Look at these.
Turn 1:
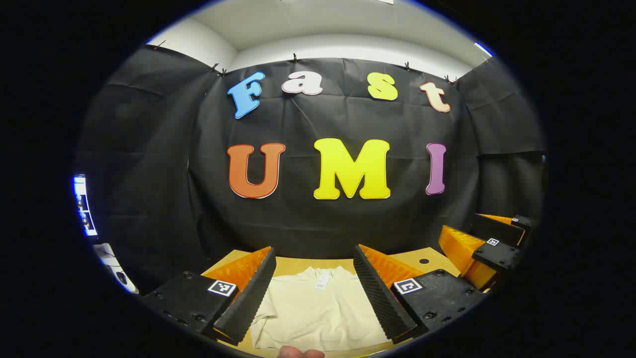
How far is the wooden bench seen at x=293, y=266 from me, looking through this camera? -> That's 60.0 centimeters.
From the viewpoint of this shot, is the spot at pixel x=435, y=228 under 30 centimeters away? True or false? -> false
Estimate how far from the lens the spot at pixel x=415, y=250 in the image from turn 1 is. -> Roughly 64.9 centimeters from the viewpoint.
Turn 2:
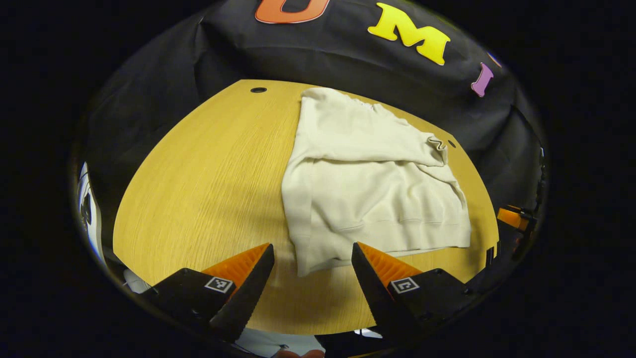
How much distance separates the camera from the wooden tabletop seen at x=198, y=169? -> Its depth is about 21.0 centimeters.
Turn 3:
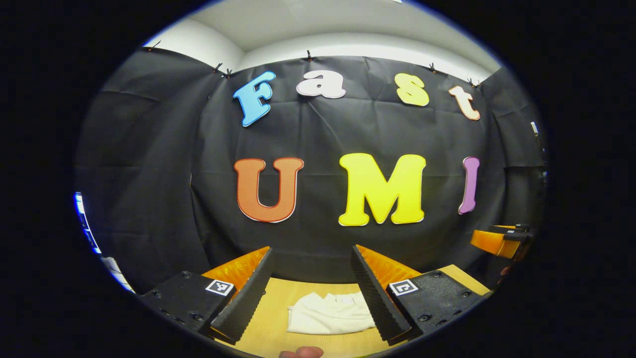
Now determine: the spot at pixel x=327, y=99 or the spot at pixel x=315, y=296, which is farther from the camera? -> The spot at pixel x=327, y=99, it's more distant.
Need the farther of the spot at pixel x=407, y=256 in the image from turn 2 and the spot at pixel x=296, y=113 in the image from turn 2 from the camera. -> The spot at pixel x=296, y=113 in the image from turn 2 is further.
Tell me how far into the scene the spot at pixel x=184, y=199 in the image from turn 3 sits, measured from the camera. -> 57.6 centimeters from the camera.
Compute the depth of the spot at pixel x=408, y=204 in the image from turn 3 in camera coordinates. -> Roughly 52.6 centimeters.
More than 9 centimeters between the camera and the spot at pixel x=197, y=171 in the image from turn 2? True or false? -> true
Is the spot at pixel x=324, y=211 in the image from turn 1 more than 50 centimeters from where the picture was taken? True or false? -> true
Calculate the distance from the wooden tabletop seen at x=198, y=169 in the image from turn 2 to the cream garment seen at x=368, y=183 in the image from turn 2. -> Somewhere around 27.9 centimeters.
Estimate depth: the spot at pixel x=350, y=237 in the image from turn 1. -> That's 67.6 centimeters.
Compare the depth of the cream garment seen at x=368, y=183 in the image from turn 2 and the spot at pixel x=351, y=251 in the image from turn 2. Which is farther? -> Farther: the cream garment seen at x=368, y=183 in the image from turn 2
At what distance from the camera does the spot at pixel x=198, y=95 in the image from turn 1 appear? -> It's roughly 65.3 centimeters from the lens.
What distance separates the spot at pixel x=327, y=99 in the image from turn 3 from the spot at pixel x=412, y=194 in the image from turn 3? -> Just about 55.6 centimeters.
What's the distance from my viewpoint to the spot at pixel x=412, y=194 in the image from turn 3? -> Maybe 52.5 centimeters.
